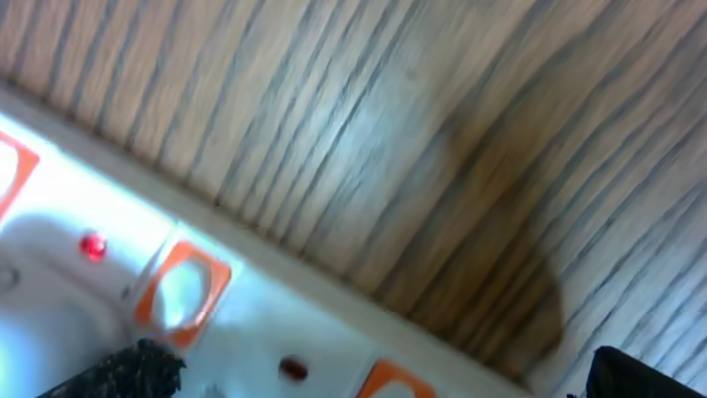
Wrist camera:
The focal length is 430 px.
Question: How far off is the small red light at (93,242) from whoever took this picture?
[A] 14.5 centimeters
[B] 9.9 centimeters
[C] 6.7 centimeters
Answer: B

Question: In the gripper's frame, where vertically is the small red light at (93,242) compared with the gripper's line of pointing?
[A] up by 2.3 centimeters
[B] down by 2.3 centimeters
Answer: A

Question: What's the lateral misalignment of the small red light at (93,242) relative to the jaws?
[A] right by 6.7 centimeters
[B] left by 6.7 centimeters
Answer: B

